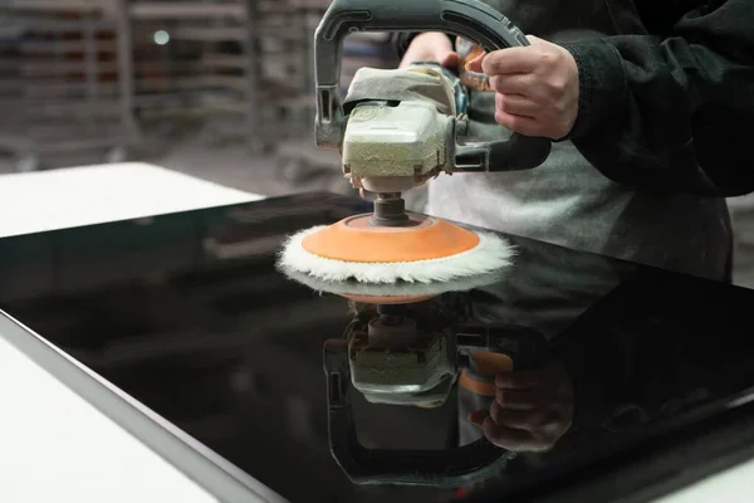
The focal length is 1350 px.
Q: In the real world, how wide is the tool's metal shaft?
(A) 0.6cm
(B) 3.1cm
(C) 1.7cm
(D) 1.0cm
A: B
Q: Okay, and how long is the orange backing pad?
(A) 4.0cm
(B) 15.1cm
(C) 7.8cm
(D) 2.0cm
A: B
